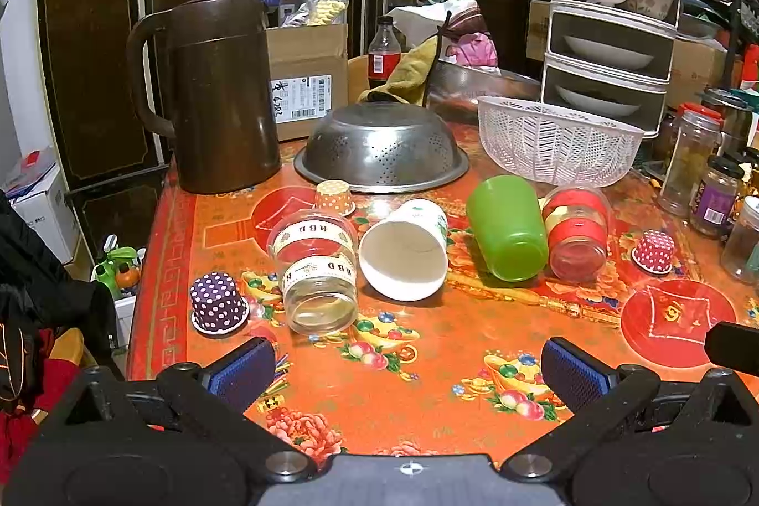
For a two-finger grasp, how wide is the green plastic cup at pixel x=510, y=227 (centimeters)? approx. 6.3 centimeters
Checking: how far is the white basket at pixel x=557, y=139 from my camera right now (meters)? approx. 0.433 meters
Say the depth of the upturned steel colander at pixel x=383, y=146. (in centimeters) approx. 51.1 centimeters
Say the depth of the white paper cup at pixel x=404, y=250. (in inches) approx. 12.5 inches
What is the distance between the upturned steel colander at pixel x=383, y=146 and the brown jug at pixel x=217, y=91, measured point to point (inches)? approx. 8.8 inches
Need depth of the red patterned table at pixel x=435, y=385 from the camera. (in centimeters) approx. 27.0 centimeters
